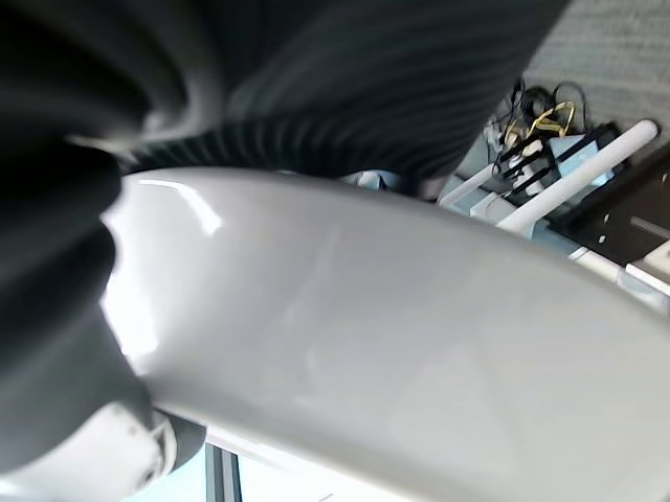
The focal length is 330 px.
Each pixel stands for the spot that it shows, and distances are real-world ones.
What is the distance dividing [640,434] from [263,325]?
91 mm

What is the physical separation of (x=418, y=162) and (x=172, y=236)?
2.38 inches

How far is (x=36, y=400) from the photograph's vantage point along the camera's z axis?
0.219ft

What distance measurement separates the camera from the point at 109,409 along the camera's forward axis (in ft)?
0.263

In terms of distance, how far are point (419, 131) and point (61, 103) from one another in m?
0.060

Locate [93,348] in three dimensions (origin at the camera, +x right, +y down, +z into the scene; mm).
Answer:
(-48, 17, 71)

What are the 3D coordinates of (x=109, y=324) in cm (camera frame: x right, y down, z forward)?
(-4.8, 1.3, 7.6)

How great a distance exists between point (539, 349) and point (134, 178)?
0.323 feet

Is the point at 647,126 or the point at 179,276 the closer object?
the point at 179,276

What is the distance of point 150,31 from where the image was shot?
0.150 ft

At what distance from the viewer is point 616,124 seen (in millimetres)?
1020

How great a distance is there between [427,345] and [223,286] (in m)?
0.052

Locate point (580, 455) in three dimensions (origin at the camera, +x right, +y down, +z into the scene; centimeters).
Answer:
(6.2, 4.4, 7.8)

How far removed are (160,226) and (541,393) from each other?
99 millimetres

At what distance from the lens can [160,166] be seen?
0.234 ft

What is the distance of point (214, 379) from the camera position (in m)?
0.091

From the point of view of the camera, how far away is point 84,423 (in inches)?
3.07

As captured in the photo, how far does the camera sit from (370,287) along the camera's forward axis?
0.254ft

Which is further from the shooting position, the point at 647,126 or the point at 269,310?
the point at 647,126

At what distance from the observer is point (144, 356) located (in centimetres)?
9.0
